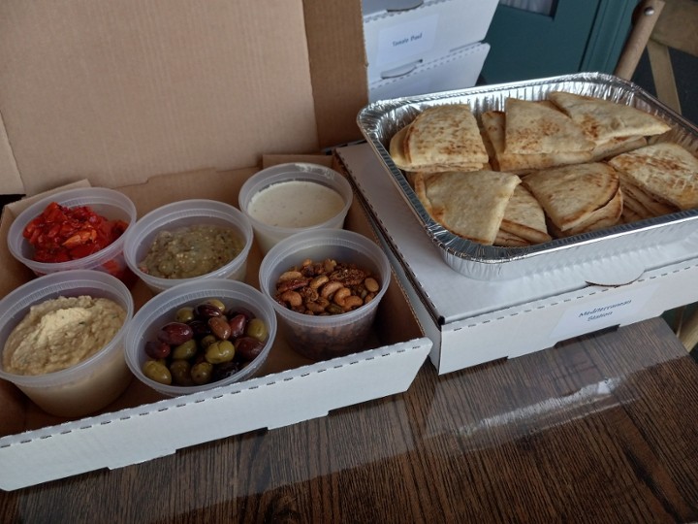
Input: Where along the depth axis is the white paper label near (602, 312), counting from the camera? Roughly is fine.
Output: 54 cm
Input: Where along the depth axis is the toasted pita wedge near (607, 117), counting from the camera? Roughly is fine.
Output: 63 cm
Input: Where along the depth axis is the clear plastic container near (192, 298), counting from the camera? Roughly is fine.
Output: 55 cm
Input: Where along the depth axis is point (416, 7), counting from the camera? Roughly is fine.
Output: 69 cm
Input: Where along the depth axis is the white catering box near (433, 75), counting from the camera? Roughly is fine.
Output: 79 cm
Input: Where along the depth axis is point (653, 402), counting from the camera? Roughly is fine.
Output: 52 cm
